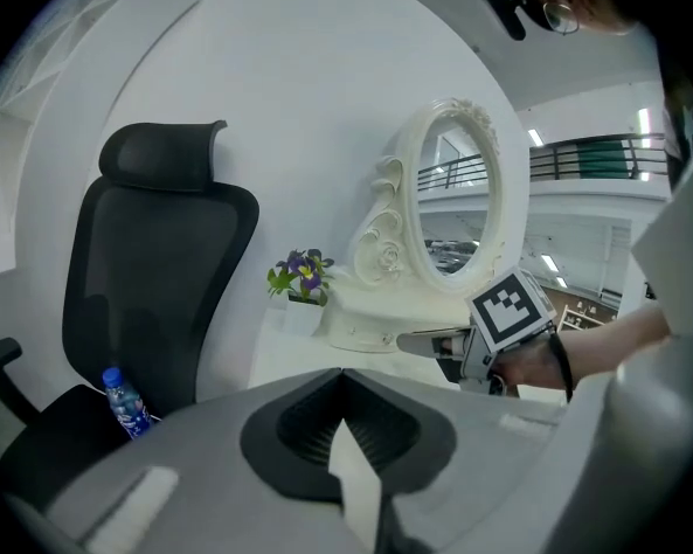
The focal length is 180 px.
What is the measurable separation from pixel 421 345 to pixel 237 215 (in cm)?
36.4

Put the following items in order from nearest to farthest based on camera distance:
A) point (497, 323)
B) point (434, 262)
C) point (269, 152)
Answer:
1. point (497, 323)
2. point (269, 152)
3. point (434, 262)

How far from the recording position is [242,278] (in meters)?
0.389

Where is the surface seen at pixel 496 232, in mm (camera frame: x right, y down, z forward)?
(591, -180, 574)

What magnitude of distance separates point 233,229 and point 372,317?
289 mm

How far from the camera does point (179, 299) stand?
23.3cm

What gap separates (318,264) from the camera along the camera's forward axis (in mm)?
307

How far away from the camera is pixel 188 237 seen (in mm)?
247

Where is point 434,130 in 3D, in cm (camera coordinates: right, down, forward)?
(26.1, -43.3, 40.7)

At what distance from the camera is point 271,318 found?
1.094 ft

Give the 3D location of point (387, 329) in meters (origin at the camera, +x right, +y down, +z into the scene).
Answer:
(0.076, 0.096, 0.314)

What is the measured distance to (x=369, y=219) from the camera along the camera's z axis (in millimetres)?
389

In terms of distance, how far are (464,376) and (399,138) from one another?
0.539 meters

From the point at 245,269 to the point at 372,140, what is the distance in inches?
19.26

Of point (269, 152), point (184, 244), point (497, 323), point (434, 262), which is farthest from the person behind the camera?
point (434, 262)

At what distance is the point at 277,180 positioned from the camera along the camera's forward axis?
381 mm

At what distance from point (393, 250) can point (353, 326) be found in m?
0.207

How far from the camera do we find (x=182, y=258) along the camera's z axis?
241mm

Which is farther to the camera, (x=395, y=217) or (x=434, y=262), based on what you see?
(x=434, y=262)

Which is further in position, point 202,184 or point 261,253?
point 261,253

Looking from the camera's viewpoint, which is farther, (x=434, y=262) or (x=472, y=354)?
(x=434, y=262)

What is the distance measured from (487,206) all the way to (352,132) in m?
0.590

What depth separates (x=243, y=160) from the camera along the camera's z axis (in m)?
0.344
